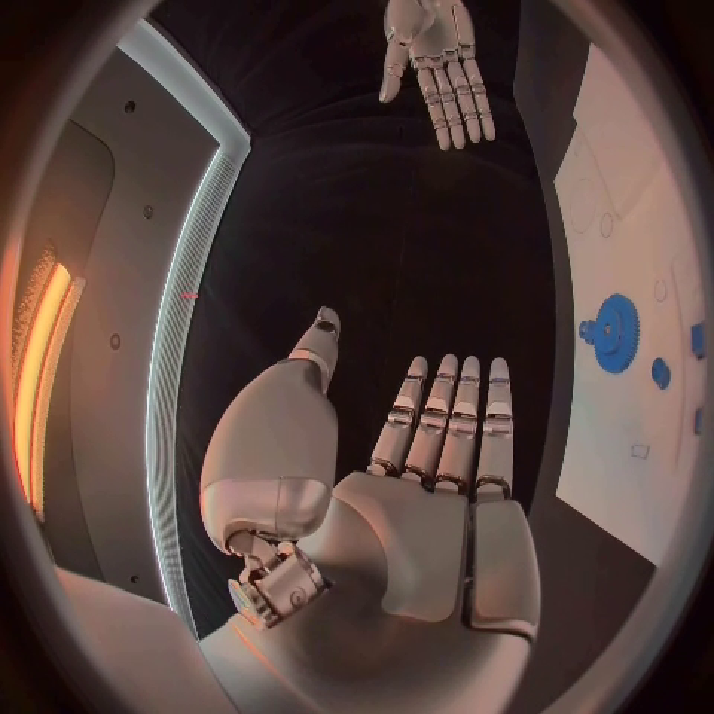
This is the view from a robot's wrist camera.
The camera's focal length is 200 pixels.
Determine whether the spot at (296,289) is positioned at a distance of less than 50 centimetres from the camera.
Nope
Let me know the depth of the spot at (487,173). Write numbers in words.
Fifty centimetres
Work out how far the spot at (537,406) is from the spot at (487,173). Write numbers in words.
Sixty-two centimetres
